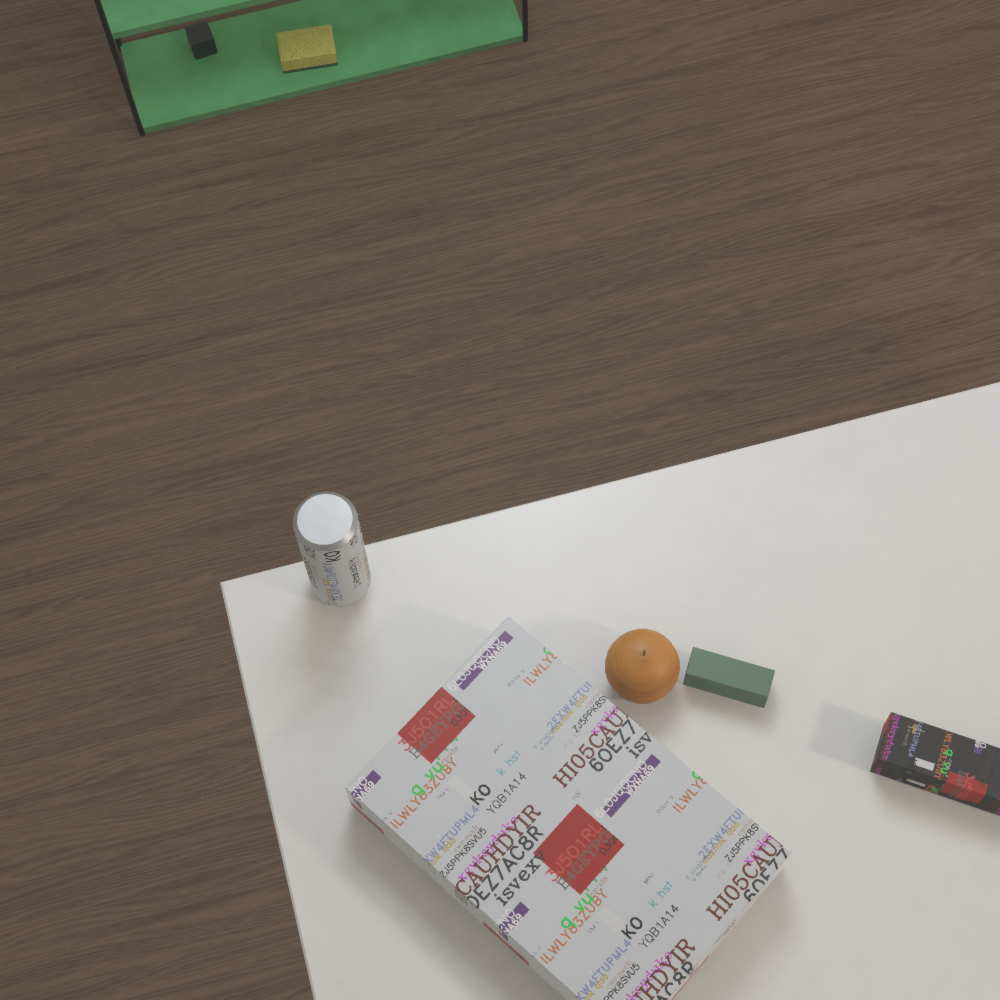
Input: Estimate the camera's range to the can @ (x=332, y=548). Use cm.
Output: 151
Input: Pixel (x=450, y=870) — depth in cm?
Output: 148
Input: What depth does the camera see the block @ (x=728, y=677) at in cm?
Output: 156
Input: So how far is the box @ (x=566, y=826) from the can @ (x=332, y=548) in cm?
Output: 29
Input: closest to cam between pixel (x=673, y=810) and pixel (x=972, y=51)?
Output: pixel (x=673, y=810)
